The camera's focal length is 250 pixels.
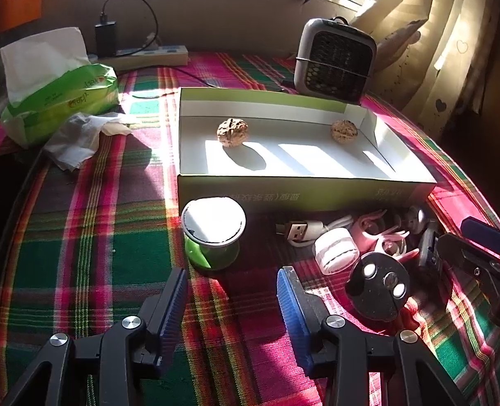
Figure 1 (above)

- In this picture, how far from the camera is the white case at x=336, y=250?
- 143 millimeters
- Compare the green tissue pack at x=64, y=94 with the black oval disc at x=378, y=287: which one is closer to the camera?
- the black oval disc
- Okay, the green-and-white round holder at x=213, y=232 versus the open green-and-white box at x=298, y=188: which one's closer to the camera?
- the green-and-white round holder
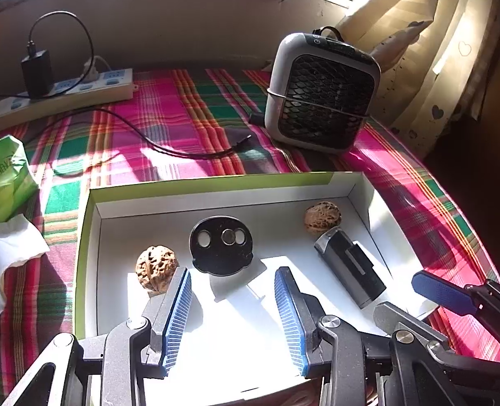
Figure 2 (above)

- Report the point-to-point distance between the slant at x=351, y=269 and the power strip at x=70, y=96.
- 392 millimeters
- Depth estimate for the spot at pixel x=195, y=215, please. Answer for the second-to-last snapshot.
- 131 millimeters
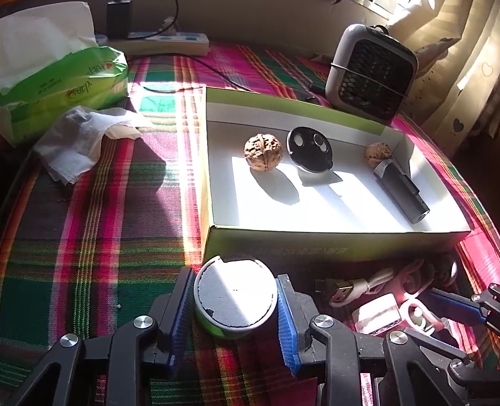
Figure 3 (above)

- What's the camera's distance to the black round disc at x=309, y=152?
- 201 millimeters
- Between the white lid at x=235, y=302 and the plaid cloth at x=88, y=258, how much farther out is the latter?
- 23 millimeters
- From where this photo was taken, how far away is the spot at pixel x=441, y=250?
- 178 millimeters
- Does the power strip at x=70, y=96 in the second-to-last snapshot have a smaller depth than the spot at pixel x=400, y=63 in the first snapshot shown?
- yep
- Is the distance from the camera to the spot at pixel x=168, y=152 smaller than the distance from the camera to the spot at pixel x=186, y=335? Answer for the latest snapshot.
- nope
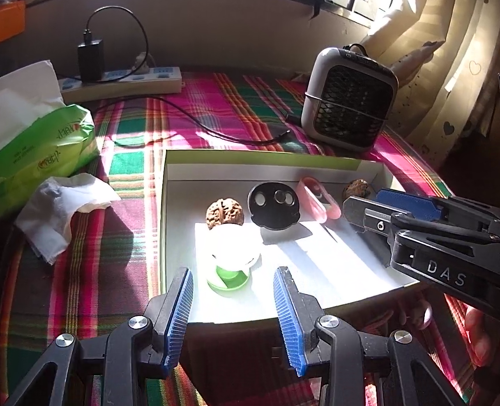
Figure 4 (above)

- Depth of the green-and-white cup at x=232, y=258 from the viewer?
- 148 millimeters
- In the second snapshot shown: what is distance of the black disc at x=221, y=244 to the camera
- 168 millimeters
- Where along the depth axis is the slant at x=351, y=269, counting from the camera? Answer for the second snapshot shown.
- 173 millimeters
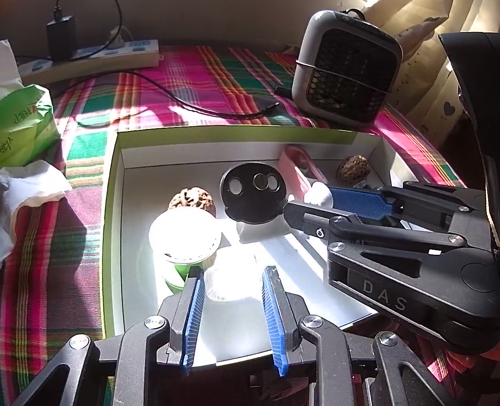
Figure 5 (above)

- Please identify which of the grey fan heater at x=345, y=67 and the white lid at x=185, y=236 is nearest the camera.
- the white lid
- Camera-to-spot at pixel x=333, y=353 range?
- 62 millimeters
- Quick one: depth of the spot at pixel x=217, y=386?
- 101 millimeters
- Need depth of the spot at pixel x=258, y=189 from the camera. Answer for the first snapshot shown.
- 158 millimeters
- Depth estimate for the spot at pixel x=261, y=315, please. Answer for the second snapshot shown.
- 157 millimeters
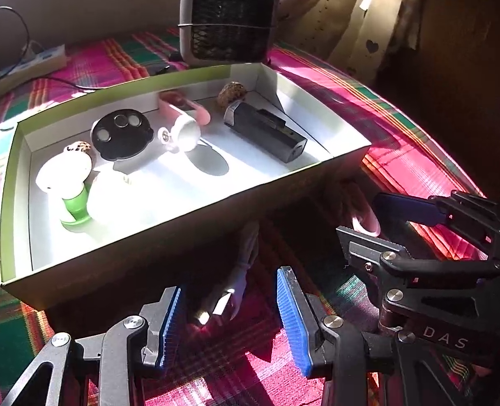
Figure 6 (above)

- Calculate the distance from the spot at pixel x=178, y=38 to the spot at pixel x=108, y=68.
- 183 millimeters
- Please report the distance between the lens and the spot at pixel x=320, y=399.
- 95 millimeters
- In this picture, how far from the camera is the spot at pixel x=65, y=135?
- 170 millimeters
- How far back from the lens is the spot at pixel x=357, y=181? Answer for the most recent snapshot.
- 200 millimeters
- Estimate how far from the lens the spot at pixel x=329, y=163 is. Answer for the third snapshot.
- 210 millimeters
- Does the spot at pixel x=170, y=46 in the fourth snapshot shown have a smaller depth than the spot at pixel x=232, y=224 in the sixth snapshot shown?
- nope
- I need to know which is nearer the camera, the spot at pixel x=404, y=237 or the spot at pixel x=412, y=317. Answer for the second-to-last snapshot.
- the spot at pixel x=412, y=317
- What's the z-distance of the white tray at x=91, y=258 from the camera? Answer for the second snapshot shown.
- 142 millimeters
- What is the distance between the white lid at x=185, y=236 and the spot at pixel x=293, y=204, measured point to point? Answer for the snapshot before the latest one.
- 68 millimeters
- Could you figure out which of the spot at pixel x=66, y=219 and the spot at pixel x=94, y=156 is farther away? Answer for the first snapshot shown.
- the spot at pixel x=94, y=156
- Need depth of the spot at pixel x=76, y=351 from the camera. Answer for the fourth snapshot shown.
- 55 millimeters
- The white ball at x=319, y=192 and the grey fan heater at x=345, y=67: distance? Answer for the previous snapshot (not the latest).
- 169 millimeters
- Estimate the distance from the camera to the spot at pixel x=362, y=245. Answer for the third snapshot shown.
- 136 millimeters
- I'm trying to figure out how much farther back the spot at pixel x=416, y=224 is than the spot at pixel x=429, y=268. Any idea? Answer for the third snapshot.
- 39 millimeters
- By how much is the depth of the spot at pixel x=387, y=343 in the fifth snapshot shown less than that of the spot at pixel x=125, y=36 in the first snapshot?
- 385 millimeters
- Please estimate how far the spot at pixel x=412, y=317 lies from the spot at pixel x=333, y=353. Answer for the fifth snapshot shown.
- 31 millimeters
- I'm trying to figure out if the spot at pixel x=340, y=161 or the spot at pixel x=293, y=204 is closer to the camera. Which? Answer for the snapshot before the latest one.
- the spot at pixel x=293, y=204
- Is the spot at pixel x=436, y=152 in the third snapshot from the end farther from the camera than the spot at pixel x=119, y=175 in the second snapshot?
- yep
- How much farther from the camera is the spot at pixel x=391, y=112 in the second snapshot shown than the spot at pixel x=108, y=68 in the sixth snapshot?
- 366 millimeters
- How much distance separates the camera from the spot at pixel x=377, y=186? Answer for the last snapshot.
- 202 millimeters
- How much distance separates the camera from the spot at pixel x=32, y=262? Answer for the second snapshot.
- 140 millimeters
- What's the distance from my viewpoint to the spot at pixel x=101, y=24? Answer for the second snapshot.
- 331 millimeters
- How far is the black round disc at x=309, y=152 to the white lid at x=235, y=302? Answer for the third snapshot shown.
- 145 millimeters
